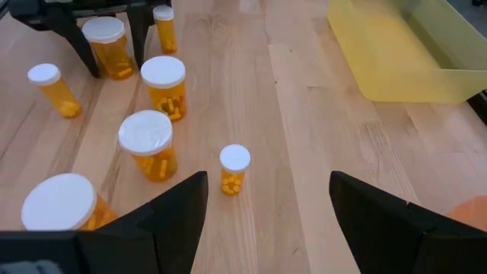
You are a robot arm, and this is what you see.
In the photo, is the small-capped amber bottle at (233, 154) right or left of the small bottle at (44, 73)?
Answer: Right.
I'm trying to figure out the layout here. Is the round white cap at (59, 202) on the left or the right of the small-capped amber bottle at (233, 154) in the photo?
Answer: Left.
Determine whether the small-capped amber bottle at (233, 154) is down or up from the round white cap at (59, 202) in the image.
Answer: Up.
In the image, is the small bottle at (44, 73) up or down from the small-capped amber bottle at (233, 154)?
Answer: Up.
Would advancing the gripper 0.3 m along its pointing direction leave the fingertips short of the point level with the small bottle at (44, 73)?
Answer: No.
